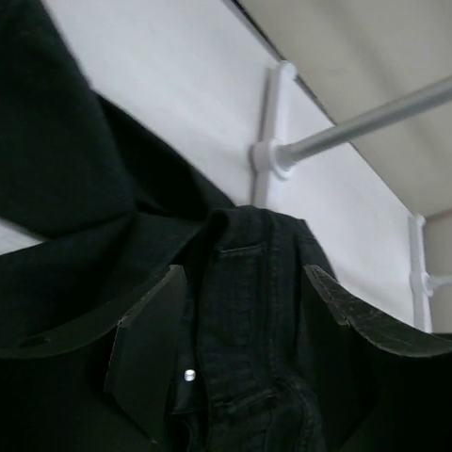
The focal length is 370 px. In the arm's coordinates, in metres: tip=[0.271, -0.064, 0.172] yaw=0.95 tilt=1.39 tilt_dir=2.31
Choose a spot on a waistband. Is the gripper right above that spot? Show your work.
Waistband: at (244, 320)
Spot straight below the gripper: (72, 319)
Gap right in the picture: about 0.134 m
Gap up in the picture: about 0.012 m
Picture right, in the arm's axes = (cos(yaw), sin(yaw)) = (cos(0.95), sin(0.95)) = (0.582, 0.813)
Picture up, in the arm's axes = (-sin(yaw), cos(yaw)) = (-0.813, 0.582)
Move = gap right * picture right + gap up * picture up = 0.134 * (0.582, 0.813) + 0.012 * (-0.813, 0.582) = (0.068, 0.116) m
Target = tip + move = (0.271, -0.064) + (0.068, 0.116) = (0.339, 0.052) m
Length of the move = sqrt(0.068^2 + 0.116^2) = 0.134 m
Lined up (within 0.02 m)? 0.134 >= 0.02, so no
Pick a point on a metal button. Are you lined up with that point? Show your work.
Metal button: at (188, 375)
Spot straight below the gripper: (72, 319)
Gap right in the picture: about 0.086 m
Gap up in the picture: about -0.034 m
Picture right, in the arm's axes = (cos(yaw), sin(yaw)) = (cos(0.95), sin(0.95)) = (0.582, 0.813)
Picture up, in the arm's axes = (-sin(yaw), cos(yaw)) = (-0.813, 0.582)
Move = gap right * picture right + gap up * picture up = 0.086 * (0.582, 0.813) + (-0.034) * (-0.813, 0.582) = (0.078, 0.050) m
Target = tip + move = (0.271, -0.064) + (0.078, 0.050) = (0.349, -0.014) m
Length of the move = sqrt(0.078^2 + 0.050^2) = 0.093 m
Lined up (within 0.02 m)? 0.093 >= 0.02, so no
